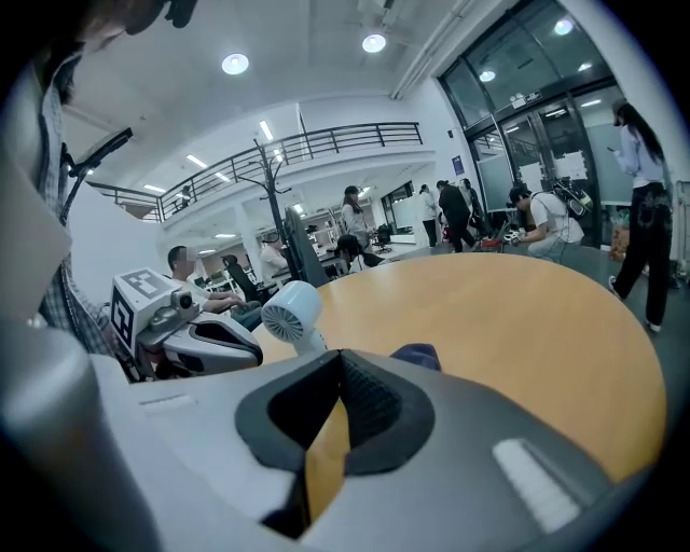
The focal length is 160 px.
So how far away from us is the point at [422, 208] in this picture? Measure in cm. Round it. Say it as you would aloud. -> Two hundred forty-six centimetres
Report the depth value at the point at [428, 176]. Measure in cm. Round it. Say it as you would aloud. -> Two hundred forty-two centimetres
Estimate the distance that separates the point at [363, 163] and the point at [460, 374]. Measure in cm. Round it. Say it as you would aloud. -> Two hundred seventy-seven centimetres
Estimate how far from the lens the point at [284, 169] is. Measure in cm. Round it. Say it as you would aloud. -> Two hundred twelve centimetres
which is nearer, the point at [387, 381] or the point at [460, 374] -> The point at [387, 381]
